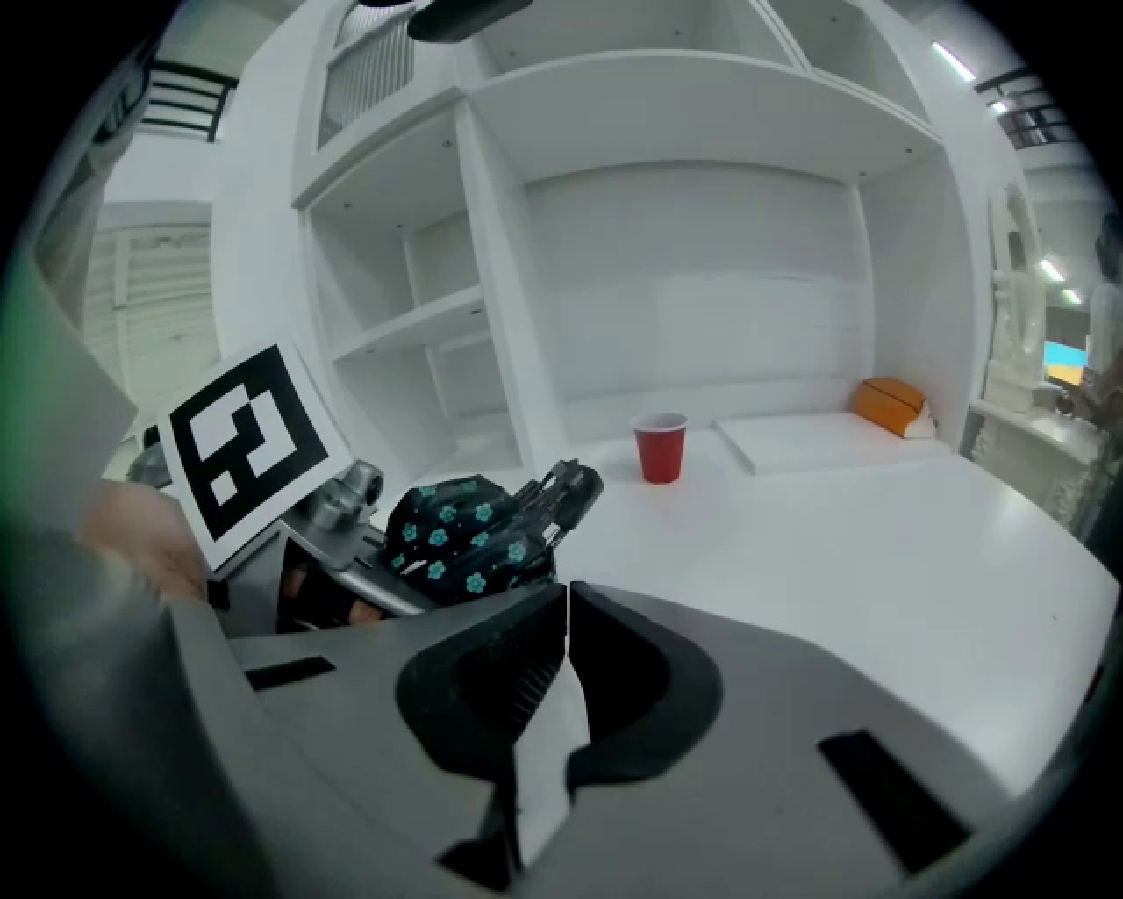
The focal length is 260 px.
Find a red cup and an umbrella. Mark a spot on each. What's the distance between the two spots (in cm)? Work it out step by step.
Red cup: at (662, 445), depth ≈ 30.8 cm
Umbrella: at (464, 534), depth ≈ 10.3 cm
Offset across the image ≈ 16.3 cm
Depth offset = 30.8 - 10.3 = 20.5 cm
Distance = sqrt(offset across the image^2 + depth offset^2) = sqrt(16.3^2 + 20.5^2) = 26.2 cm
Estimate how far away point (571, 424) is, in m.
0.542
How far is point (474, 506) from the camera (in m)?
0.106
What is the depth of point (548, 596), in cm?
9.3
